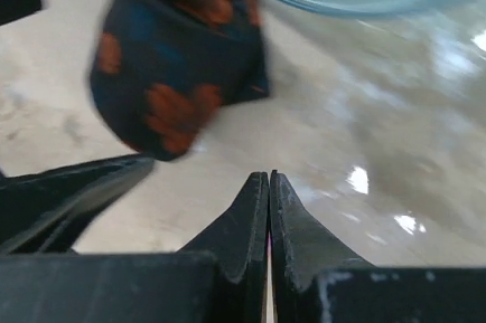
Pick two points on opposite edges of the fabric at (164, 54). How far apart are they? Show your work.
Real size: about 8.9 cm
Edges: (101, 34), (269, 89)
Size in the image = sqrt((269 - 101)^2 + (89 - 34)^2) = 177 px
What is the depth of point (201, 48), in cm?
19.0
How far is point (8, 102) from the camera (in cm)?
31.8
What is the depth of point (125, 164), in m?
0.145
